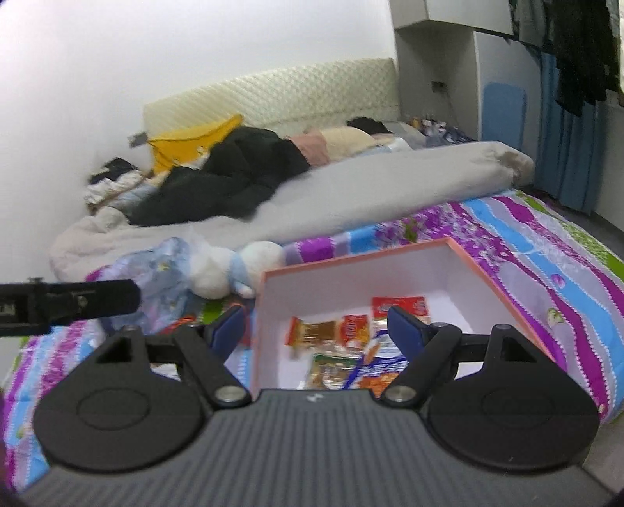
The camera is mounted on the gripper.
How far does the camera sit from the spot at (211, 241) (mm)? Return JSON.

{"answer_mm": 732}

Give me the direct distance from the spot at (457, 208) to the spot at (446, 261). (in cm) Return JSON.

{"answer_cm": 35.0}

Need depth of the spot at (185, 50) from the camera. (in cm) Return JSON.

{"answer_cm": 153.4}

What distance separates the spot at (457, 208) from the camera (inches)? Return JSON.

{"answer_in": 29.9}

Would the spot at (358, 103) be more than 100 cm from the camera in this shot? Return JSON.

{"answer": true}

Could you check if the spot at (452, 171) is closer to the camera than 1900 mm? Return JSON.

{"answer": true}

